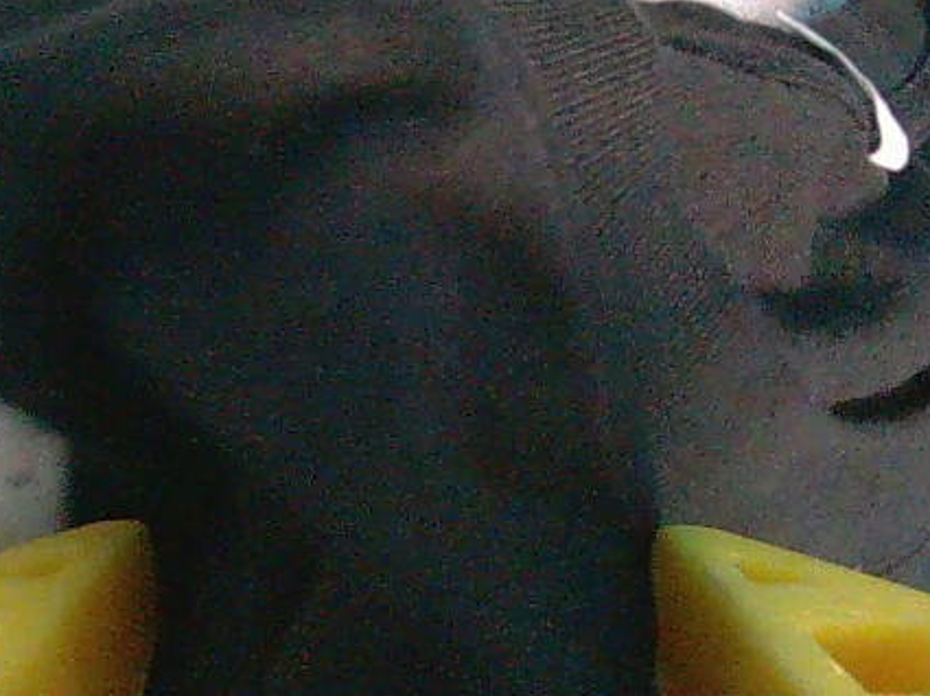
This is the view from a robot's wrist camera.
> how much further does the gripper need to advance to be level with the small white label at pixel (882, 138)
7.6 centimetres forward.
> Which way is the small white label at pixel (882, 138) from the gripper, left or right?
Right, as far as I can tell.
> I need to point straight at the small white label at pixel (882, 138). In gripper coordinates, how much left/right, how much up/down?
Move the gripper 8.4 centimetres right and 2.4 centimetres up.
